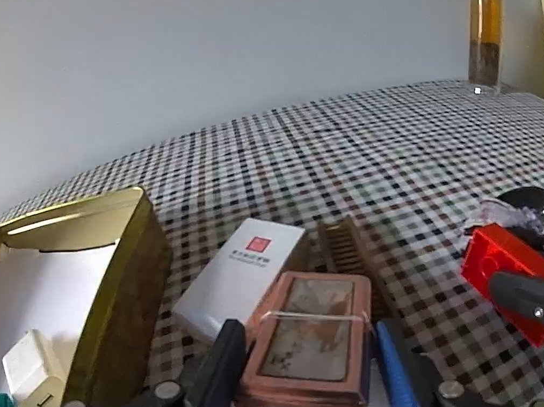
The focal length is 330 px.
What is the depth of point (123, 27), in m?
0.285
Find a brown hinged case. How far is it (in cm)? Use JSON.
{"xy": [305, 375], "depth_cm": 9.5}
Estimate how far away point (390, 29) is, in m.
0.400
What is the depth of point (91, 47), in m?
0.284
